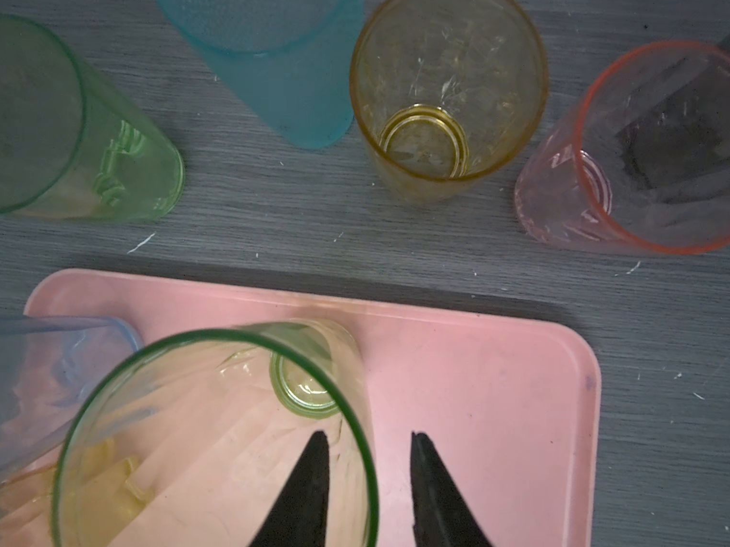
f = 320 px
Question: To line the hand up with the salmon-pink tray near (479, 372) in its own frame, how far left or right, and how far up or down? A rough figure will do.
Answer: 3 inches right and 3 inches down.

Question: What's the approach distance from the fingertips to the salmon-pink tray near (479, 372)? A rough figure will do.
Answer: About 4 inches.

